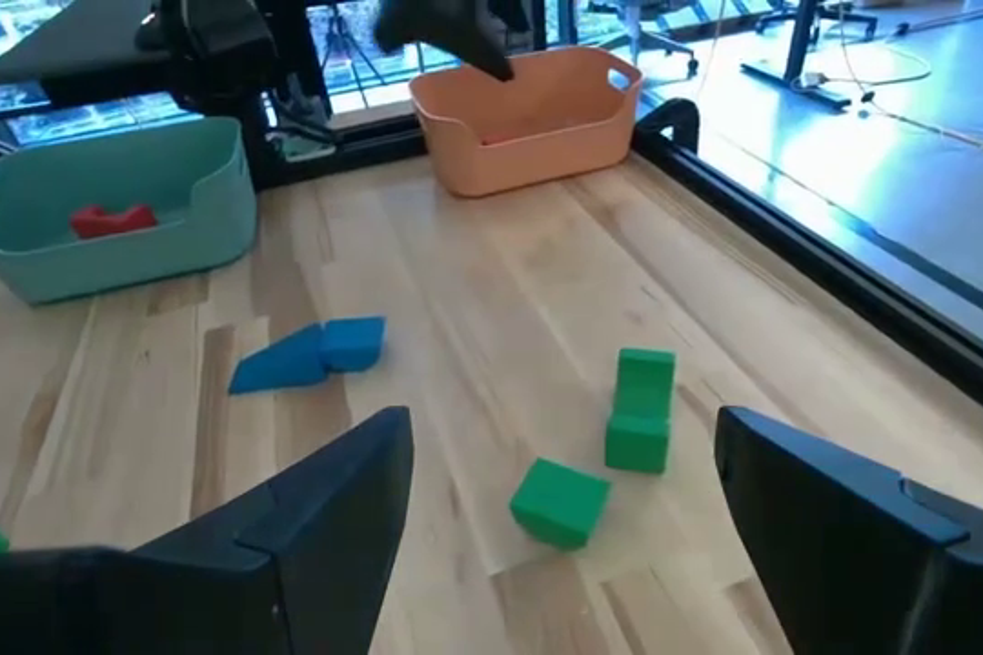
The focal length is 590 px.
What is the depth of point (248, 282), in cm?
45.8
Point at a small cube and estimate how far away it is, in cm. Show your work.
Position in the image: (559, 501)
Endpoints: (519, 484), (597, 523)
Apparent size = √((597 − 519)² + (523 − 484)²) = 87 px
True size ≈ 3.9 cm
Distance from the camera = focal length × true size ÷ apparent size = 590 × 3.9 ÷ 87 = 26.4 cm
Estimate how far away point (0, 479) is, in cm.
32.4
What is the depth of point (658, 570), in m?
0.257
